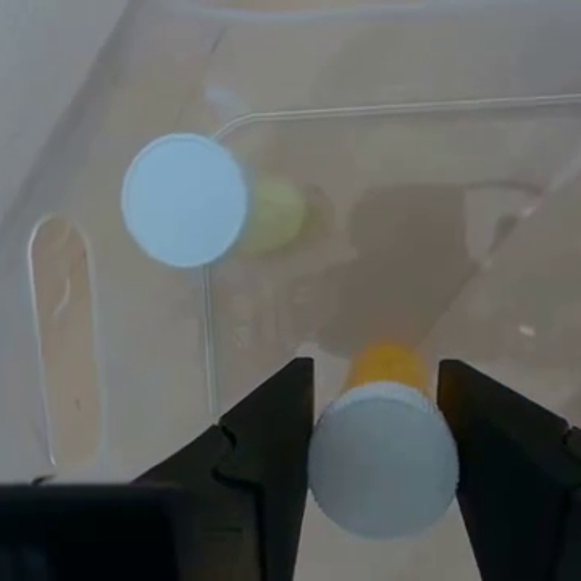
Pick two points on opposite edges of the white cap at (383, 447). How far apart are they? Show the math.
Actual size ≈ 2.8 cm
Endpoints: (383, 383), (383, 538)
Apparent size = 538 − 383 = 155 px
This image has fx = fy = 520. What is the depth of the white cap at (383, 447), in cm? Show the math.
Distance = focal length × actual size / apparent size = 520 × 2.8 / 155 = 9.4 cm
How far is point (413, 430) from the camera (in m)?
0.088
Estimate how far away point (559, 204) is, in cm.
15.9
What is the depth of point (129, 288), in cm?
18.1
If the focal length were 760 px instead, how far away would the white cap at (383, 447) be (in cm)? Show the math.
Distance = focal length × actual size / apparent size = 760 × 2.8 / 155 = 13.7 cm
